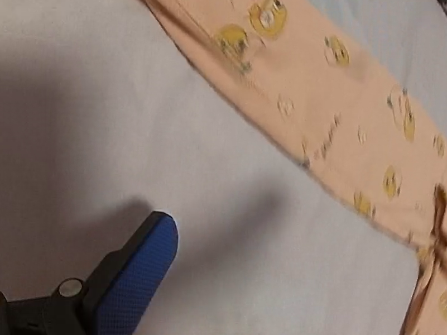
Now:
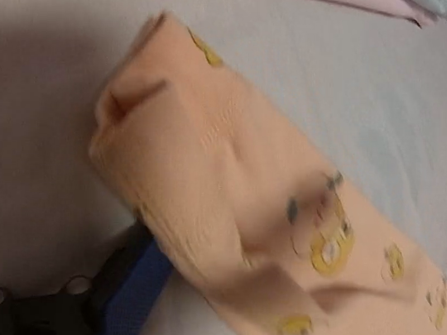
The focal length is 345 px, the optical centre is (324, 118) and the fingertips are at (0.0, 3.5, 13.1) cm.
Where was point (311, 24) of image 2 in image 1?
out of view
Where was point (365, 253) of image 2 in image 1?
[304, 32]
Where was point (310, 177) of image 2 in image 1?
out of view
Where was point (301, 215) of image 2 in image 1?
out of view
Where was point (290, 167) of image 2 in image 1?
out of view
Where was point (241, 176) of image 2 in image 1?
out of view
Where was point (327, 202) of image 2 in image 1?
out of view
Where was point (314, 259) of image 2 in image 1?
[253, 21]
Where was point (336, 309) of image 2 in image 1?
[280, 66]
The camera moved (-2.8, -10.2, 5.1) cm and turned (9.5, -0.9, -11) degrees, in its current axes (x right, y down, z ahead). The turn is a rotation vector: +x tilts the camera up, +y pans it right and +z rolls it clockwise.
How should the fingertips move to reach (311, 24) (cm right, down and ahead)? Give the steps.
Same point in image 1: out of view, so can't triangulate
Depth by eye ≈ 20.3 cm
Right of the camera ≈ -0.8 cm
Down from the camera ≈ -5.7 cm
Offset = (right, down, depth) − fingertips = (-0.8, -5.7, 20.3) − (0.0, 3.5, 13.1) = (-0.8, -9.2, 7.2) cm
If I closed now, would that point be between the fingertips? no
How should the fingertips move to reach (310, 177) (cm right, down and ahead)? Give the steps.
Same point in image 1: out of view, so can't triangulate
Depth by eye ≈ 16.6 cm
Right of the camera = (x − centre x) × depth / focal length = (310 − 324) × 16.6 / 345 = -0.7 cm
Down from the camera = (y − centre y) × depth / focal length = (177 − 118) × 16.6 / 345 = 2.8 cm
Offset = (right, down, depth) − fingertips = (-0.7, 2.8, 16.6) − (0.0, 3.5, 13.1) = (-0.7, -0.7, 3.5) cm
If I closed now, would that point be between the fingertips? no
